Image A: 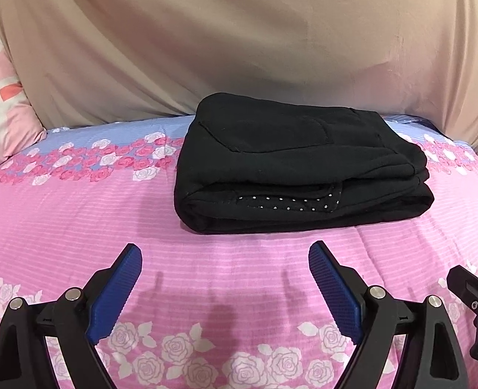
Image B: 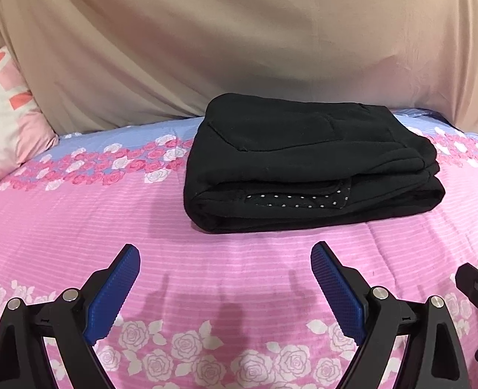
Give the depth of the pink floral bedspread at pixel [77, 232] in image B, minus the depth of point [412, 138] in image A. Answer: -14.4 cm
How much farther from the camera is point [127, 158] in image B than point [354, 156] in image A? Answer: 11.1 cm
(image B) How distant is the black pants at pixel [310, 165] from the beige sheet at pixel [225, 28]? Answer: 22.0 cm
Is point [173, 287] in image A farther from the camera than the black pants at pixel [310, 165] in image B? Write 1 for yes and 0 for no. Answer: 0
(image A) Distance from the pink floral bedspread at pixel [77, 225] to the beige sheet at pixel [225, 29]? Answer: 31.3 cm
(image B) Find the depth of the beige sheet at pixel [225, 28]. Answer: 25.2 cm
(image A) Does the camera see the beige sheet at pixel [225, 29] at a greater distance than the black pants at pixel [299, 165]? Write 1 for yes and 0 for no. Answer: 1
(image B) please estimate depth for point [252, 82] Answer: 33.2 cm
